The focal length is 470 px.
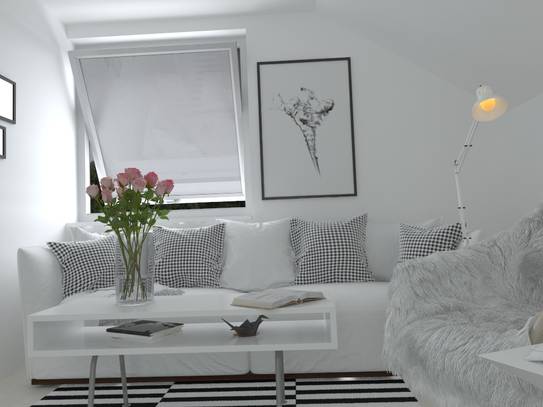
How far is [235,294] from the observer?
2.21 metres

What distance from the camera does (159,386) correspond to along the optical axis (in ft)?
8.22

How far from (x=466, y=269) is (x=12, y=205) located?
8.59ft

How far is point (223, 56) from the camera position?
3.61m

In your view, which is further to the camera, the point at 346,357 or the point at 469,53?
the point at 469,53

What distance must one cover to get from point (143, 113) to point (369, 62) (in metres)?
1.84

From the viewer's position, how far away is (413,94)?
359 centimetres

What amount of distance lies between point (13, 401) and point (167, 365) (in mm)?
769

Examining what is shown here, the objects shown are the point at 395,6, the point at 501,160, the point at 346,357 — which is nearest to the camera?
the point at 346,357

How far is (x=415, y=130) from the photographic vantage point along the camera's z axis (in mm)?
3573

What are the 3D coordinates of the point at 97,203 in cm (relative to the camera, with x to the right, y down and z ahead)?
(-301, 0, 812)

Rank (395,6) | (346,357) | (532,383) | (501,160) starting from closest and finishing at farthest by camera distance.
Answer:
1. (532,383)
2. (346,357)
3. (395,6)
4. (501,160)

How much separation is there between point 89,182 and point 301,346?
275 cm

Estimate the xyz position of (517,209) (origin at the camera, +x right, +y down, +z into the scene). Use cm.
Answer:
(179, 4, 343)

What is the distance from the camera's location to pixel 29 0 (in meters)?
3.21

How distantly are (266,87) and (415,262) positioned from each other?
87.2 inches

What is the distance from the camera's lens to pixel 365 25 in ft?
11.3

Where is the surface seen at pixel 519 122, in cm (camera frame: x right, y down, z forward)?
(176, -58, 334)

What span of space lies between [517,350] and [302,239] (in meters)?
2.06

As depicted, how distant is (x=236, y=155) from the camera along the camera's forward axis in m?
3.98

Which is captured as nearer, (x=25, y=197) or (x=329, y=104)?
(x=25, y=197)

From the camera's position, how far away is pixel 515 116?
11.2ft
